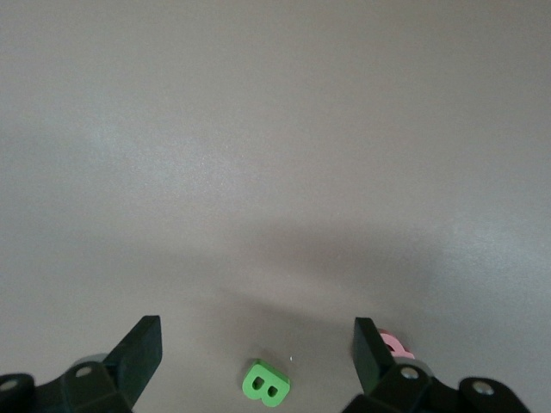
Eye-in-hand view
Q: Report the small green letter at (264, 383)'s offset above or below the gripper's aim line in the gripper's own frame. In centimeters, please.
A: down by 7 centimeters
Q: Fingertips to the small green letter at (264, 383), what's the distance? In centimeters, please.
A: 10 centimeters
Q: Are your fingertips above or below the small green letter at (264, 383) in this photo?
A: above
